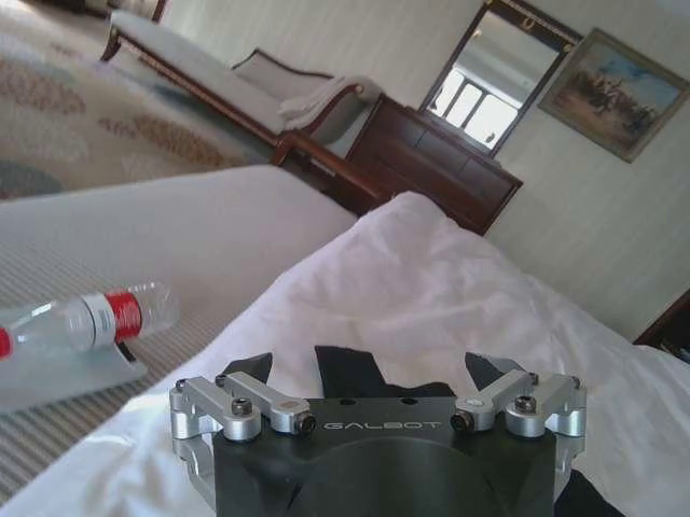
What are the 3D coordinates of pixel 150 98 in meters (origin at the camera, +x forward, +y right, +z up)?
(2.936, -1.370, 1.151)

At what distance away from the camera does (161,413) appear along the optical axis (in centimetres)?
27.6

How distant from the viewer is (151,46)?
293.3 cm

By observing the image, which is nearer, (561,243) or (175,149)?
(175,149)

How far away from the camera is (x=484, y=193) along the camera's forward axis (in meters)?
2.96

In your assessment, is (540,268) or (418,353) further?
(540,268)

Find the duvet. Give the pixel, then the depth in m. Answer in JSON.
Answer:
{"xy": [453, 292], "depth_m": 0.858}

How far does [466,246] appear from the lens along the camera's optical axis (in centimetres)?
128.9

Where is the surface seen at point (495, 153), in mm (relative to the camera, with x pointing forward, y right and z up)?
(3262, 1138, 849)

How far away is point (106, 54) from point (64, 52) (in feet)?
0.99

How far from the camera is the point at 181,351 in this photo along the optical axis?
0.57m

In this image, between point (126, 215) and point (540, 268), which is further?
point (540, 268)

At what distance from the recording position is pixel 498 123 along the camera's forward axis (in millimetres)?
3212

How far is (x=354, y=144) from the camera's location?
3.09 metres

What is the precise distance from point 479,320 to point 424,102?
2.84 m

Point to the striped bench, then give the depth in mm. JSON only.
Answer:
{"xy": [163, 231], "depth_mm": 809}

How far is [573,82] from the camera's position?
304.7cm

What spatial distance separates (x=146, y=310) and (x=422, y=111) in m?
3.15

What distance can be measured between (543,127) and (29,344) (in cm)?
346.3
